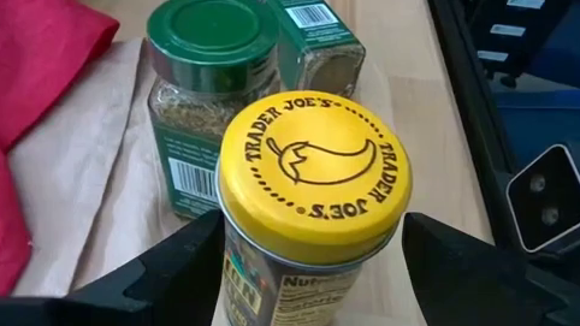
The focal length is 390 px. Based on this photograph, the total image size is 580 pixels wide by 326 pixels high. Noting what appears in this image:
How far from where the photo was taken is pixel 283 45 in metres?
0.260

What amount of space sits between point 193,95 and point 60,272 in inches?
4.34

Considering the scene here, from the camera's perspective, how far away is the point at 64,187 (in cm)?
20.0

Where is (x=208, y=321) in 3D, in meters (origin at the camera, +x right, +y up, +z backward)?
(-0.019, -0.037, -0.090)

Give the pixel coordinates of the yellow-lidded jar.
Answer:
(312, 213)

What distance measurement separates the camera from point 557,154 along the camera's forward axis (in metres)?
0.188

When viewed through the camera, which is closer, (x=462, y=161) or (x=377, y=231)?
(x=377, y=231)

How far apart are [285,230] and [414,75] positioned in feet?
0.829

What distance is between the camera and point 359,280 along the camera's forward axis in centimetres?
19.4

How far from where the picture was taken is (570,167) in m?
0.180

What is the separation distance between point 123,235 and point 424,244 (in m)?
0.150

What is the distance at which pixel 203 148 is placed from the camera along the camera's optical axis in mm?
147

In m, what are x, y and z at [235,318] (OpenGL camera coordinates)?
(-0.021, -0.060, -0.149)

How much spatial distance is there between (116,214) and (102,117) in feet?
0.233

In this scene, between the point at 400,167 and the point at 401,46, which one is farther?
the point at 401,46

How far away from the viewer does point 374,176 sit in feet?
0.308

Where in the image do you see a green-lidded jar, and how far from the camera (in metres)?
(208, 93), 0.127 metres

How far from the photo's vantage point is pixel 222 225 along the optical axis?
98mm

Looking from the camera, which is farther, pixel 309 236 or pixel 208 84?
pixel 208 84
